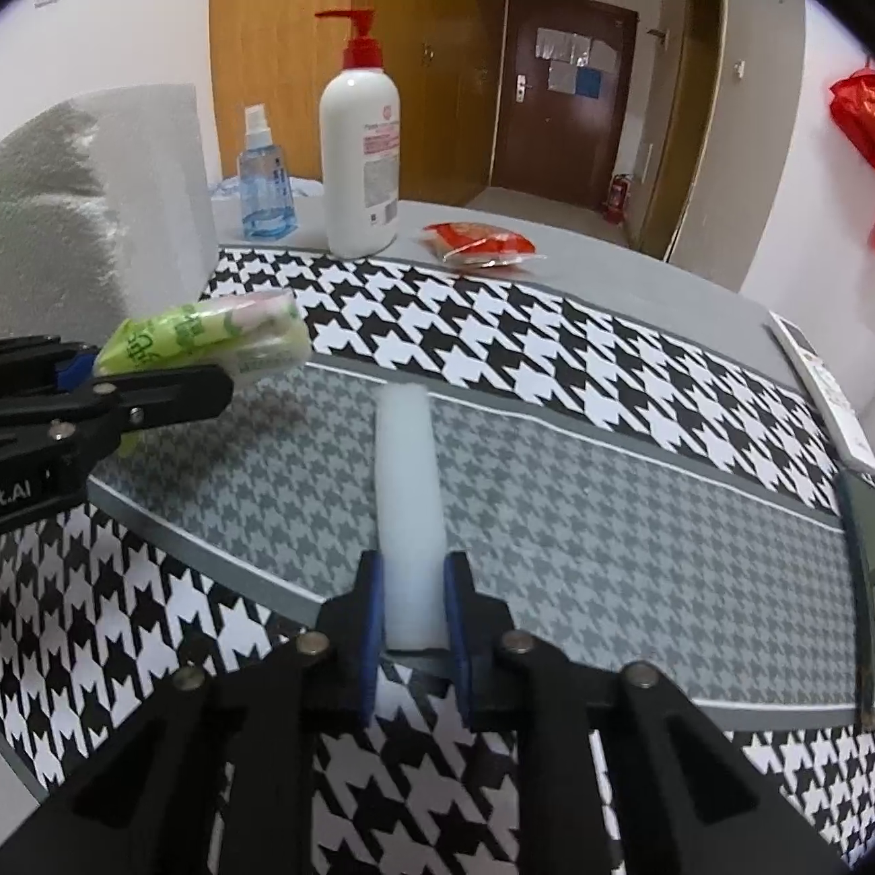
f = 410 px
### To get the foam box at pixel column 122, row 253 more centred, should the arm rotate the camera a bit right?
no

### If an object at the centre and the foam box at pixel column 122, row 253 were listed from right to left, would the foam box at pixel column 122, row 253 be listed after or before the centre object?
after

